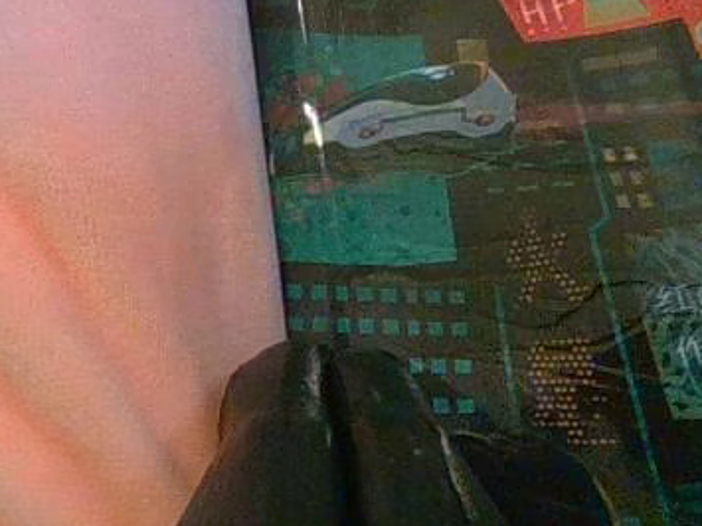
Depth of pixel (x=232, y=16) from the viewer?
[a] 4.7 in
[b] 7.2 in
[a]
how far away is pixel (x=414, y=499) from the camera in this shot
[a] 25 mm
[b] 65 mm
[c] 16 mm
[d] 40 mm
[b]
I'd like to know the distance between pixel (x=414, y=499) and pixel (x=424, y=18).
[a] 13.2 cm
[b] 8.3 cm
[b]
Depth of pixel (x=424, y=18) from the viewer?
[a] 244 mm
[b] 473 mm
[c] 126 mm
[c]
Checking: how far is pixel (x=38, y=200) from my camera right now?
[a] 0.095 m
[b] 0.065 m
[a]
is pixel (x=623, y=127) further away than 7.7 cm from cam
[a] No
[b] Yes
[b]
